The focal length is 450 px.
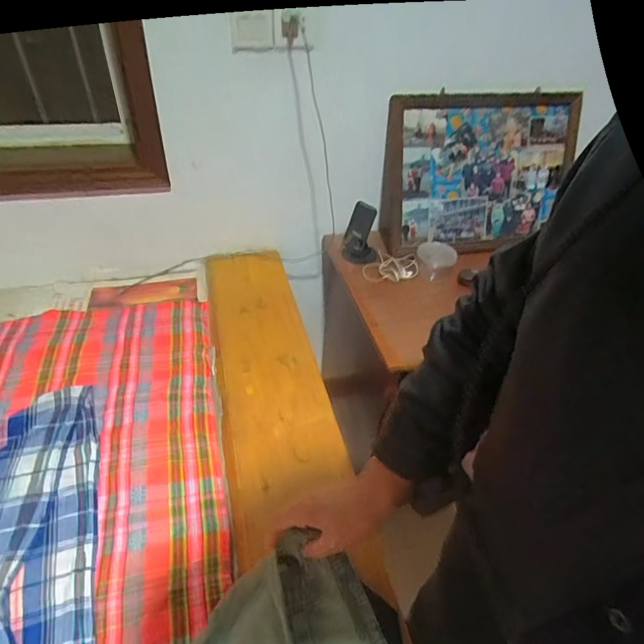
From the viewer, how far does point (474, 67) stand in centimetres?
109.8

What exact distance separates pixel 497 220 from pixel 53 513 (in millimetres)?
1229

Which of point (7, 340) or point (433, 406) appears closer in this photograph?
point (433, 406)

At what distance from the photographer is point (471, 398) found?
459mm

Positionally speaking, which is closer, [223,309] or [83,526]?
[83,526]

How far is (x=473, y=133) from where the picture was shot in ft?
3.742

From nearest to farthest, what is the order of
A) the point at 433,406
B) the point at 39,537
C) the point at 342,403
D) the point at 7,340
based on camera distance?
the point at 433,406 < the point at 39,537 < the point at 7,340 < the point at 342,403

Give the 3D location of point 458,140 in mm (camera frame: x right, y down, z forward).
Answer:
(347, -461, 1133)

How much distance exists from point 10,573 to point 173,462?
263 mm

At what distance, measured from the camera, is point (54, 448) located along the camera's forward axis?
79.4 centimetres

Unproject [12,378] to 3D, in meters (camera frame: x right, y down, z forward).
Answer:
(-0.628, 0.114, 0.903)

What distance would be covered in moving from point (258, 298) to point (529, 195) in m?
0.821

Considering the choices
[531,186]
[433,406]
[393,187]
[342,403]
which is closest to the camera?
[433,406]

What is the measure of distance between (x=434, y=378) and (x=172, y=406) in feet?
1.862

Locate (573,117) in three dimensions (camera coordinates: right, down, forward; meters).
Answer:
(0.696, -0.566, 1.233)

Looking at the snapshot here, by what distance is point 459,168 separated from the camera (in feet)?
3.811

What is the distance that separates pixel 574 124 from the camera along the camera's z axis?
123.9cm

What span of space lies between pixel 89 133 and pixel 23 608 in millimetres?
980

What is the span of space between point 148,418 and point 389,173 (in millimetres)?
788

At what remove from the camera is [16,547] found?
2.226ft

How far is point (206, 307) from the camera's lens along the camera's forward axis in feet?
3.567

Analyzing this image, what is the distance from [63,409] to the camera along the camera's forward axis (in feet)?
2.739

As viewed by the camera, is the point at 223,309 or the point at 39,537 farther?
the point at 223,309
